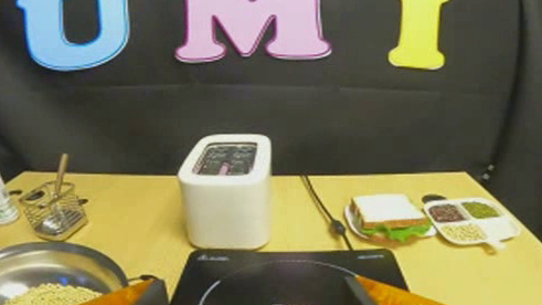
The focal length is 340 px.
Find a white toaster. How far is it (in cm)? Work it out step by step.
Position in the image: (224, 174)
Edges: (181, 191), (269, 191)
Size in the image = 269 - 181 = 88 px
Real size ≈ 11.6 cm
Depth = focal length · real size / size in the image = 340 · 11.6 / 88 = 44.8 cm
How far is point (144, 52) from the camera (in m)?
0.694
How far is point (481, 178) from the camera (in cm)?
82.2
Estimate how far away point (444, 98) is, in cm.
71.4
